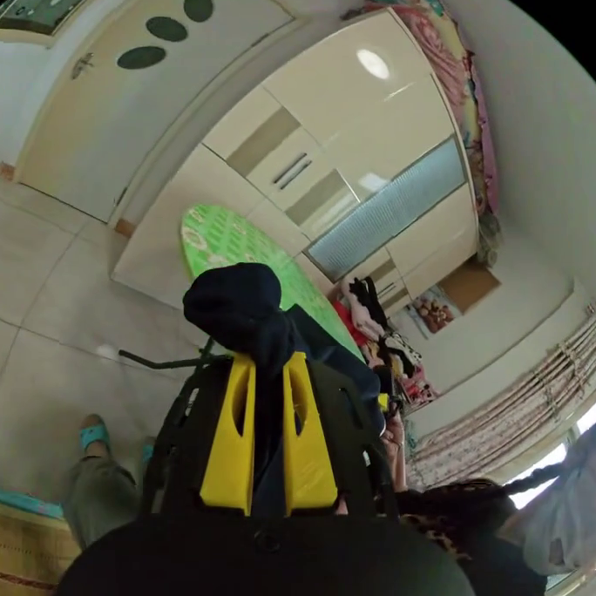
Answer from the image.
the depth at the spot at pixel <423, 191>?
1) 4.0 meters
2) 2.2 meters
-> 2
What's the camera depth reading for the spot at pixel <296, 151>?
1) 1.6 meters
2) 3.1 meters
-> 1
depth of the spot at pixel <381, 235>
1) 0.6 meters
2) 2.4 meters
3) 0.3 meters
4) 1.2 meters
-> 2
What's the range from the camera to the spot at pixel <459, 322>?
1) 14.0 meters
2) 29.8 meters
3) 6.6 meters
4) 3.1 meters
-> 4
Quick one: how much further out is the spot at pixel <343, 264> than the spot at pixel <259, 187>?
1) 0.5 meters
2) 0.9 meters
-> 2
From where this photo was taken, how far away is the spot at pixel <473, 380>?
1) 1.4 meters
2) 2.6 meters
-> 2
